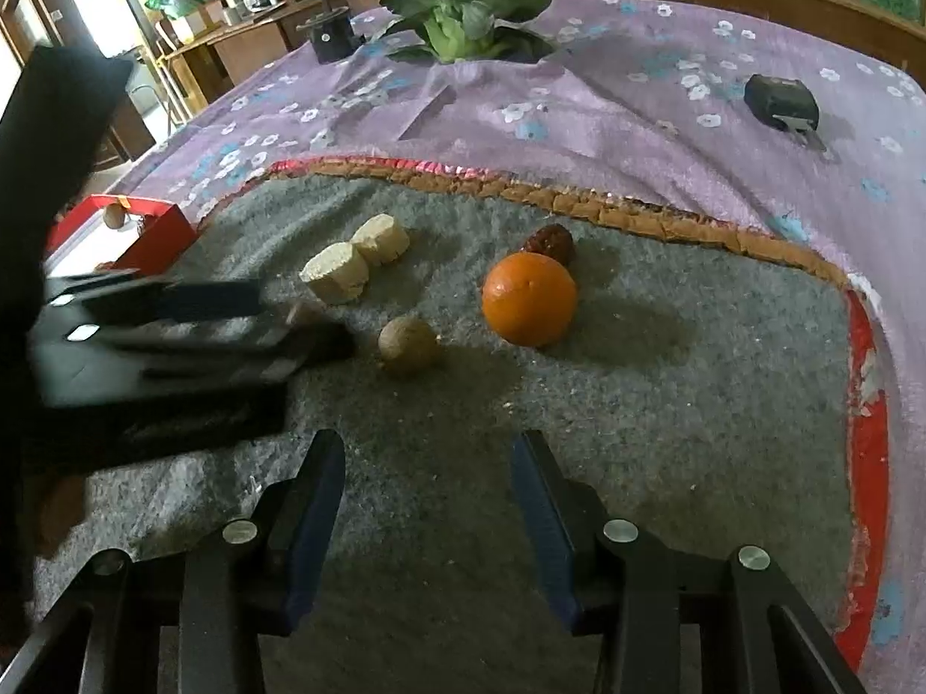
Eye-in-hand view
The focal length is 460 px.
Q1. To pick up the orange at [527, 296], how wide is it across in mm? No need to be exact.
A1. 33 mm

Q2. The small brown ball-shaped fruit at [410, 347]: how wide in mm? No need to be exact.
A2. 22 mm

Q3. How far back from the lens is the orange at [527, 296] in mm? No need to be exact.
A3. 152 mm

